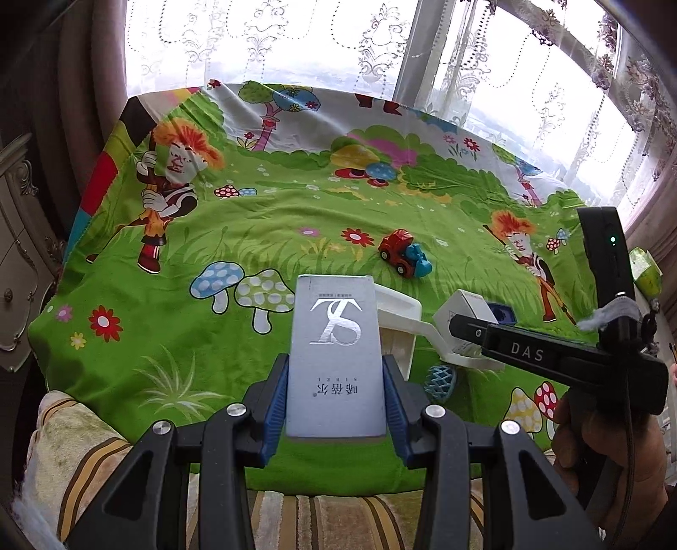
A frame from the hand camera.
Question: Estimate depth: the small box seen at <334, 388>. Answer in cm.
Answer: I'd estimate 10.3 cm.

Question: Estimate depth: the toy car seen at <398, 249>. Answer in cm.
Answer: I'd estimate 27.8 cm.

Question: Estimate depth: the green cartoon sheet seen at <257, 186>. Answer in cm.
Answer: I'd estimate 35.9 cm.

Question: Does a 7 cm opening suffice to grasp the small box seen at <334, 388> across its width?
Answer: yes

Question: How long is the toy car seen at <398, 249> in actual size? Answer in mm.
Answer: It measures roughly 59 mm.

